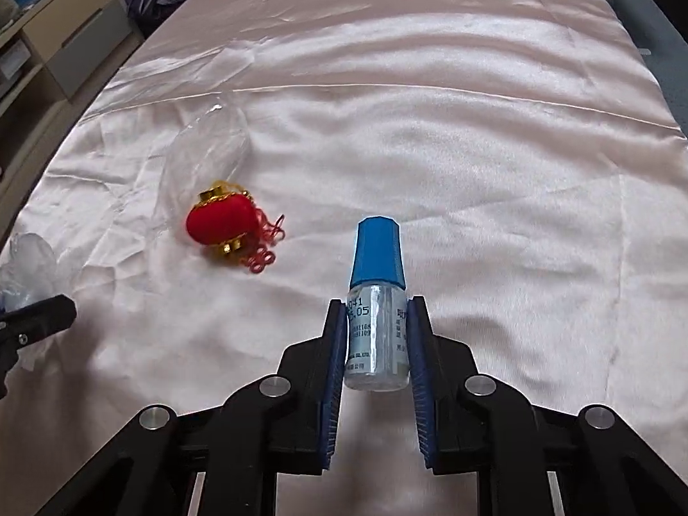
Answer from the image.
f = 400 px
Input: How wide does the small blue-capped bottle measure? No need to be exact. Write numbers in words.
Output: eighteen millimetres
Input: What's the distance to the small blue-capped bottle from the camera position? No need to be exact. Write numbers in words.
Output: one hundred five millimetres
